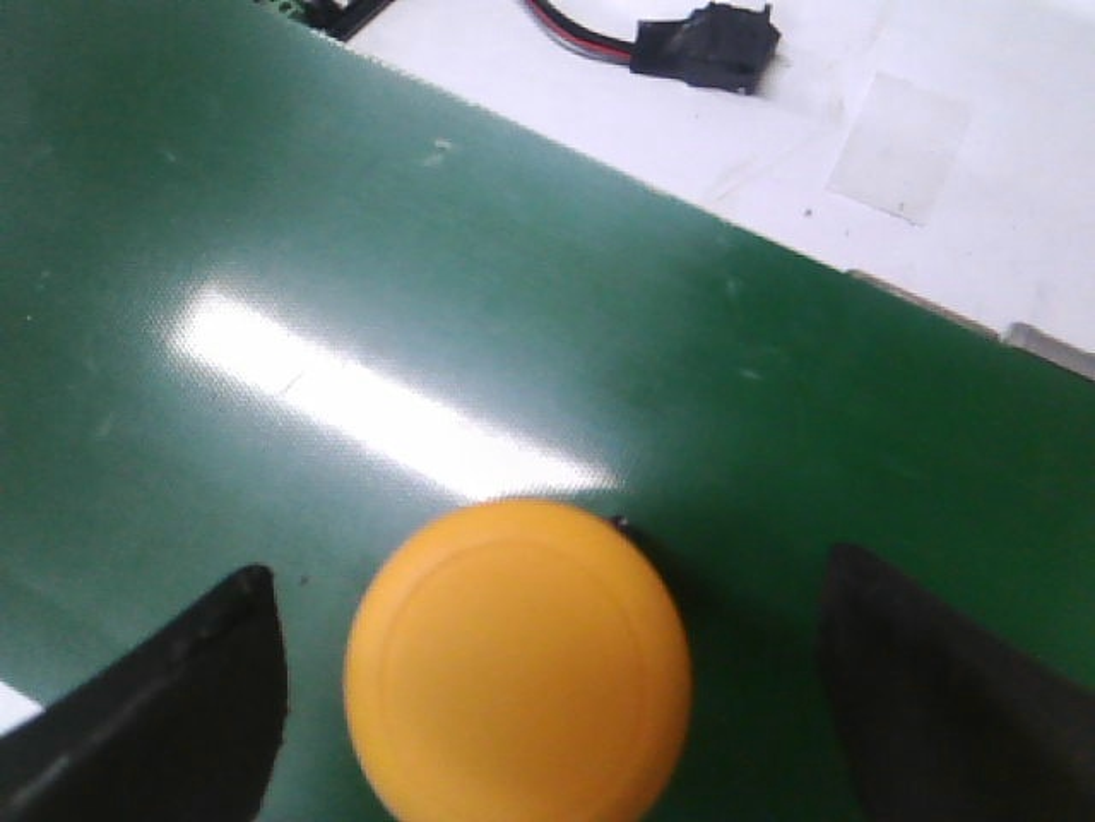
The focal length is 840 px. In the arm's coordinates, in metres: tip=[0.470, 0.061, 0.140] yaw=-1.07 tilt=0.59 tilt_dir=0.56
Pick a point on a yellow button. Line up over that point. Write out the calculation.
Yellow button: pixel (517, 660)
Where the gripper would land: (563, 623)
Gap right in the picture ≈ -0.006 m
Gap up in the picture ≈ -0.004 m
Picture right, in the arm's axes = (cos(yaw), sin(yaw)) = (cos(-1.07), sin(-1.07)) = (0.480, -0.877)
Picture up, in the arm's axes = (-sin(yaw), cos(yaw)) = (0.877, 0.480)
Move = gap right × picture right + gap up × picture up = -0.006 × (0.480, -0.877) + (-0.004) × (0.877, 0.480) = (-0.006, 0.003) m
Target = tip + move = (0.470, 0.061) + (-0.006, 0.003) = (0.464, 0.064) m
Distance to move = √((-0.006)² + 0.003²) = 0.007 m
Lined up to begin with (within 0.02 m)? 0.007 < 0.02, so yes
